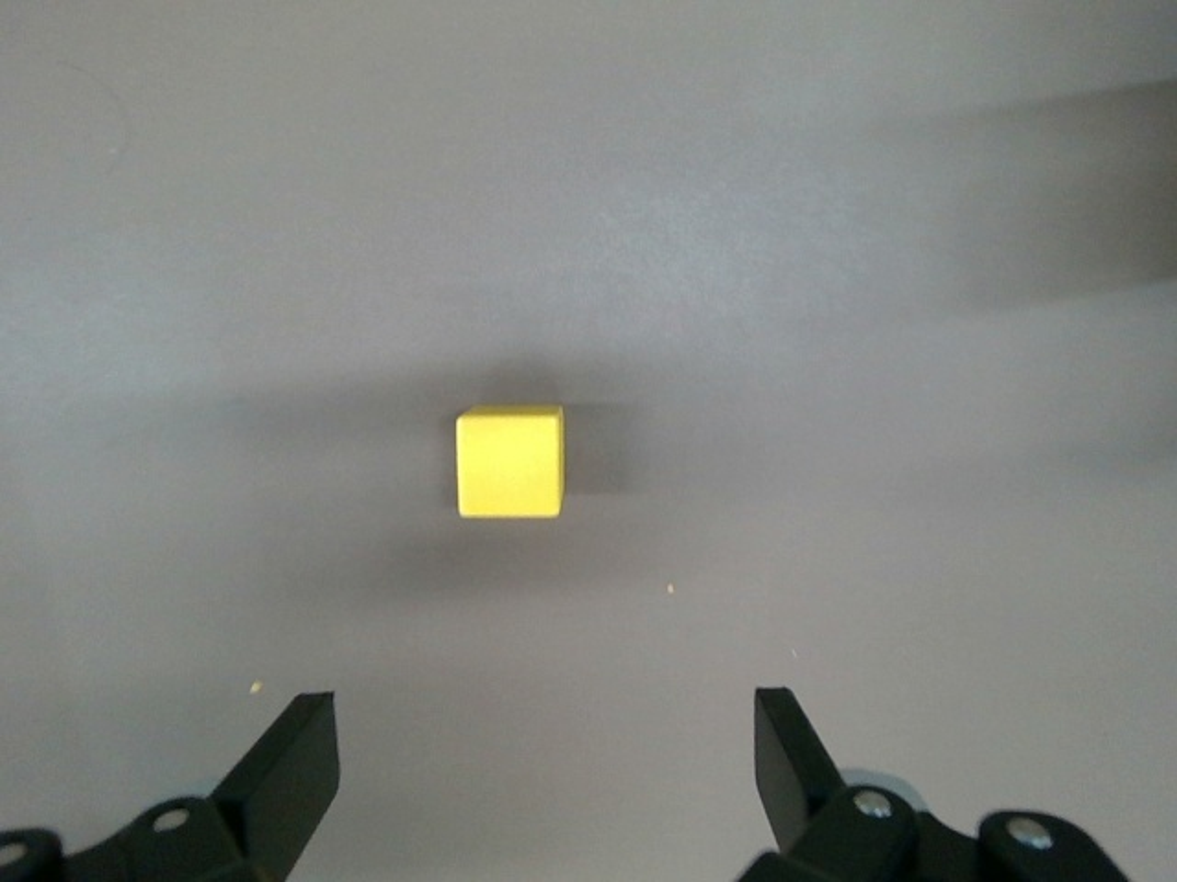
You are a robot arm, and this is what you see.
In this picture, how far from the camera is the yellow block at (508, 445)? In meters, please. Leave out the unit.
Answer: 0.342
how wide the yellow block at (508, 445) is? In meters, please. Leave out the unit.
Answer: 0.051
